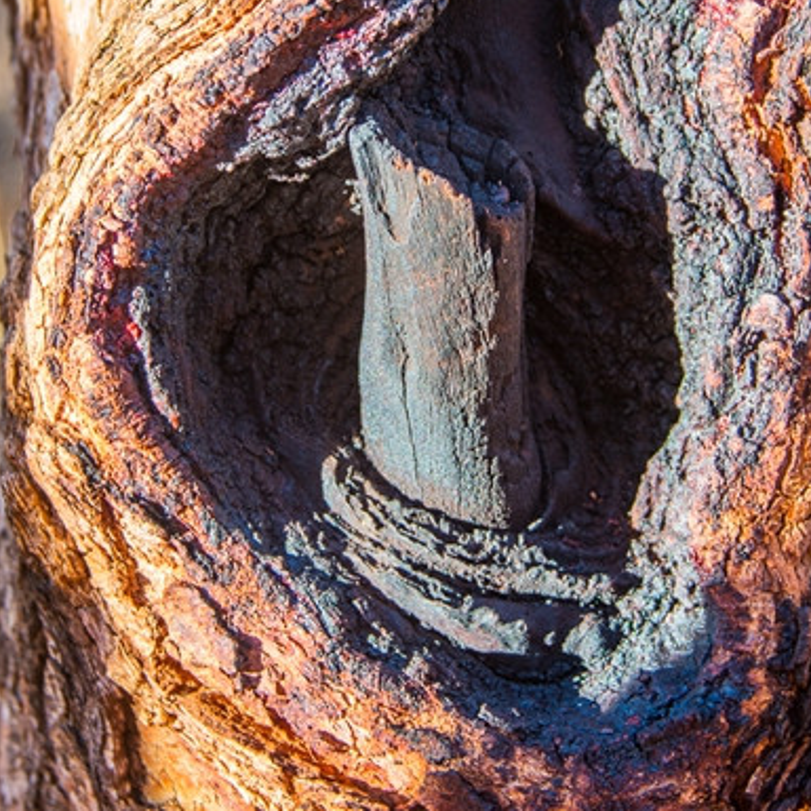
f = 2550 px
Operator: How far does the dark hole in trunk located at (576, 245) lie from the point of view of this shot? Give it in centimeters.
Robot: 54.1 cm.
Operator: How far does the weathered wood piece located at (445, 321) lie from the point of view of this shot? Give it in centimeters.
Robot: 51.6 cm.
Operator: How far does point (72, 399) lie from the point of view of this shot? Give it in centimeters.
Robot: 49.9 cm.
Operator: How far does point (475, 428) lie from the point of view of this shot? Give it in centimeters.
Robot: 52.6 cm.
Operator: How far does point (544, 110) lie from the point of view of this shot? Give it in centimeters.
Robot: 53.9 cm.
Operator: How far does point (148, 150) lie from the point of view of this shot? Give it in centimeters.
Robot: 49.4 cm.
